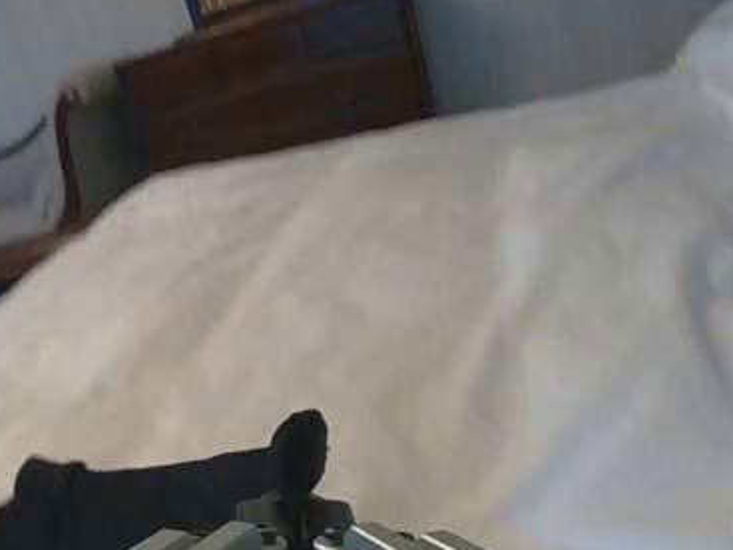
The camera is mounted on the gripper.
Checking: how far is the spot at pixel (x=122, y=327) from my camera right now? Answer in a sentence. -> Its depth is about 0.81 metres.
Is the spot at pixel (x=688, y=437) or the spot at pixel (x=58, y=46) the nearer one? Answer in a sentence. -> The nearer one is the spot at pixel (x=688, y=437).
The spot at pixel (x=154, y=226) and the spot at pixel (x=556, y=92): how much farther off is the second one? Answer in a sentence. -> The gap is 2.13 metres.
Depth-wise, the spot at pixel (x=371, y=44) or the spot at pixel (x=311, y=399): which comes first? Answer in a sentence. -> It looks like the spot at pixel (x=311, y=399) is nearer.
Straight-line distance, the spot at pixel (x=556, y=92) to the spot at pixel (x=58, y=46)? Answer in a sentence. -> It's about 2.19 metres.
